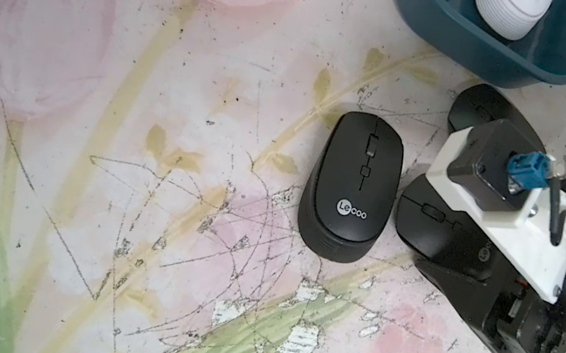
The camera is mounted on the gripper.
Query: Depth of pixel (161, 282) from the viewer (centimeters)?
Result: The camera is 28.5 centimeters from pixel (161, 282).
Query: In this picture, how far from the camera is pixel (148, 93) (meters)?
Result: 0.290 meters, roughly.
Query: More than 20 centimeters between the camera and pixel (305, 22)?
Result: yes
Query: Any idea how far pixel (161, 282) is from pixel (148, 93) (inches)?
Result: My estimate is 4.4 inches.
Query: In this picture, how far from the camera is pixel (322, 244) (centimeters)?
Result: Roughly 27.7 centimeters from the viewpoint.
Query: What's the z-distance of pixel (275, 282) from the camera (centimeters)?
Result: That's 29.3 centimeters.
